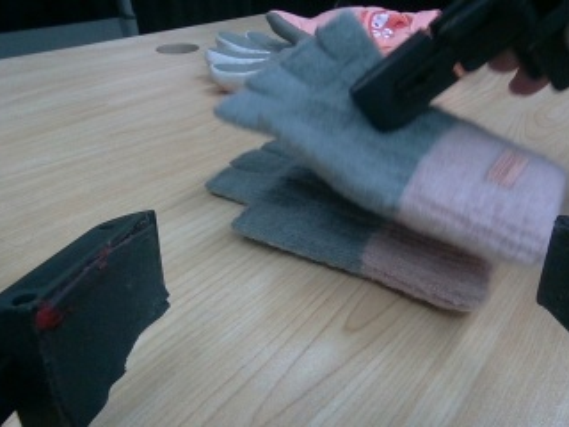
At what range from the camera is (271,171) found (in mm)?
227

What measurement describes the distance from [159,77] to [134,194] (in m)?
0.21

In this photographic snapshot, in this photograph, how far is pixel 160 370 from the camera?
0.458ft

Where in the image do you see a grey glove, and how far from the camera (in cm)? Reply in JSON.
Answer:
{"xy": [383, 161], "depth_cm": 15.4}

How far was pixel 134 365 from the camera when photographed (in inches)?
5.57

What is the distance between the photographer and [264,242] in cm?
19.2

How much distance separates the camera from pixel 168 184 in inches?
9.27

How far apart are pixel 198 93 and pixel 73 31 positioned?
152.4cm

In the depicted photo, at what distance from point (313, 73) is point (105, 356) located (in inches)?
6.13

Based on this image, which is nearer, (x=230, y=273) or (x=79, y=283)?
(x=79, y=283)

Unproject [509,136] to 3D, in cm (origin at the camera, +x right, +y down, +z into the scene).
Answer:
(17.5, -6.0, 28.6)

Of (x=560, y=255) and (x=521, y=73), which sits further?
(x=521, y=73)

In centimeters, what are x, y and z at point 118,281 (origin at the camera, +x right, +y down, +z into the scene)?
(-3.1, 1.3, 7.5)

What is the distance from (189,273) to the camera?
177 millimetres

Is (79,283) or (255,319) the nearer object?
(79,283)

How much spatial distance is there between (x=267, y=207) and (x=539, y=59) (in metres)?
0.13

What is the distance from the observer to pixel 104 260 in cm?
7.1

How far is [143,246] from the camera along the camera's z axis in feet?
0.27

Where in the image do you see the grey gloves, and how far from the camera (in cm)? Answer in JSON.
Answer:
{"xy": [356, 141], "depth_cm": 16.0}
